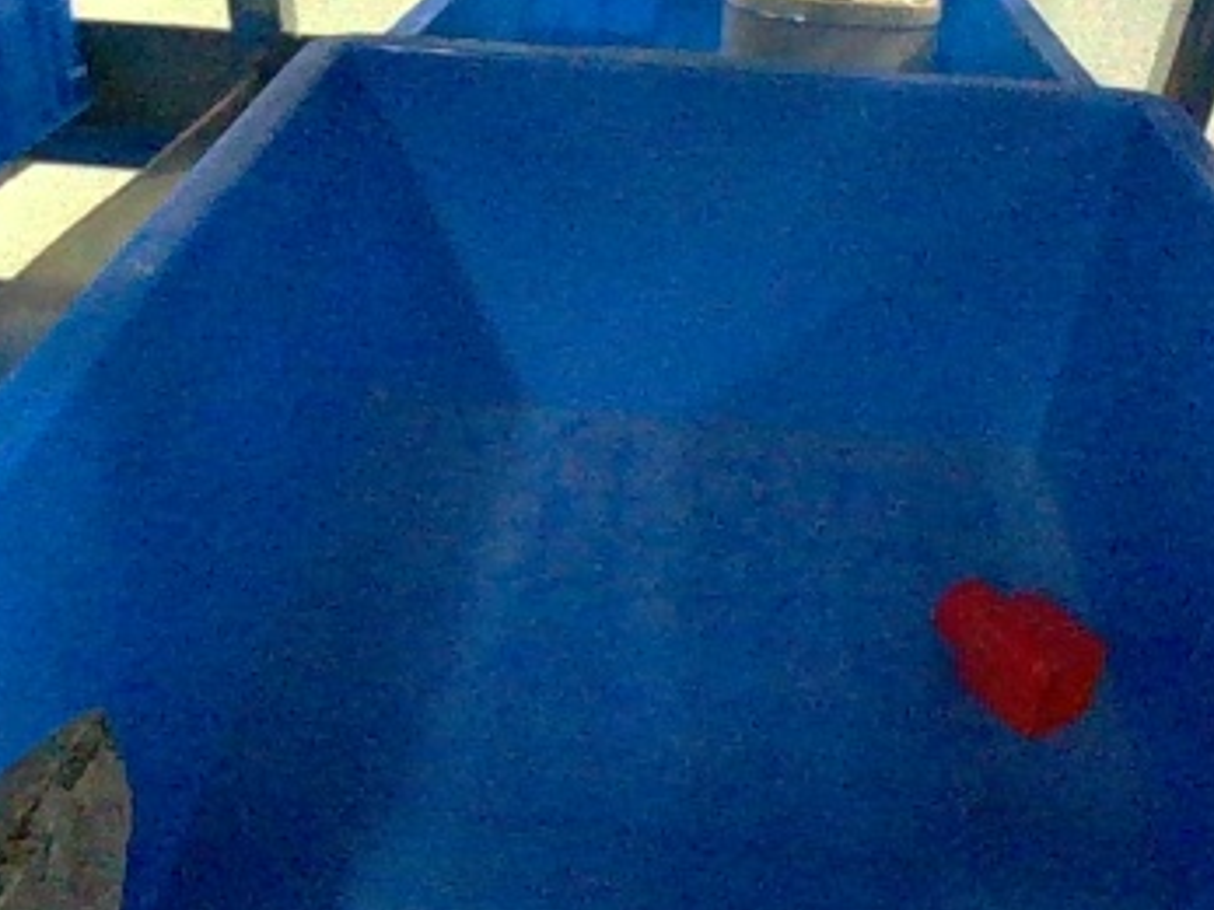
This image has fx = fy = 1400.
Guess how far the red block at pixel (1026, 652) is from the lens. 19.1 inches
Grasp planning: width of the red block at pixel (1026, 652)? 1.8 inches
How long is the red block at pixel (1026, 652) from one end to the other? 2.5 inches
